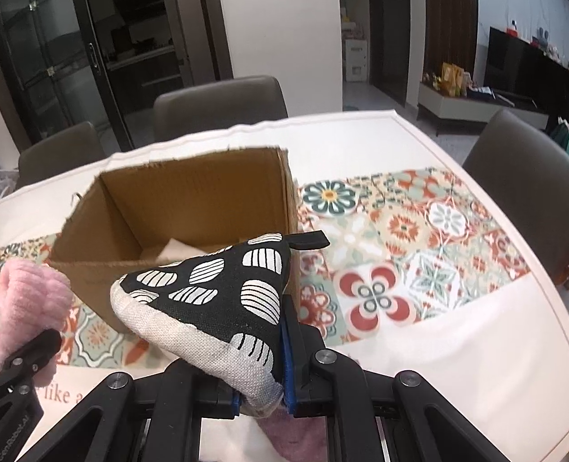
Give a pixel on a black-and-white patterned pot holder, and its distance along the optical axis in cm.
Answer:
(211, 294), 9.6 cm

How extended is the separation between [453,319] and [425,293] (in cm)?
5.3

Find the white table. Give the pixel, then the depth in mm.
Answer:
(459, 348), 264 mm

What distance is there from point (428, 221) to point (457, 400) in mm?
280

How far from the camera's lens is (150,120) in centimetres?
278.2

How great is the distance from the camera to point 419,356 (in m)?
0.266

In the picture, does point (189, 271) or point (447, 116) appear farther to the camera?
point (447, 116)

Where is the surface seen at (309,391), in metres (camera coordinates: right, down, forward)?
(0.008, 0.044, 0.068)

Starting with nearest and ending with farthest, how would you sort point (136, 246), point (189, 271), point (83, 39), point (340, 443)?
point (340, 443)
point (189, 271)
point (136, 246)
point (83, 39)

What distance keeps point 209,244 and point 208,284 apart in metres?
0.291

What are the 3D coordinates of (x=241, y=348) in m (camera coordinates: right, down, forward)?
(-0.012, 0.034, 0.075)

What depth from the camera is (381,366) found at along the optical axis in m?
0.264

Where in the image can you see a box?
(212, 195)

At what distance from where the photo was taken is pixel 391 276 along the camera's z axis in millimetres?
345

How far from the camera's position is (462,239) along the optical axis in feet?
1.241

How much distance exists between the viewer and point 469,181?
0.473m

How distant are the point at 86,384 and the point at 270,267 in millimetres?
326

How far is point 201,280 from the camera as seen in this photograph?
0.106 m

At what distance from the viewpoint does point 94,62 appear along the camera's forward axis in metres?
1.085

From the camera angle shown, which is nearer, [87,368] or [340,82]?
[87,368]
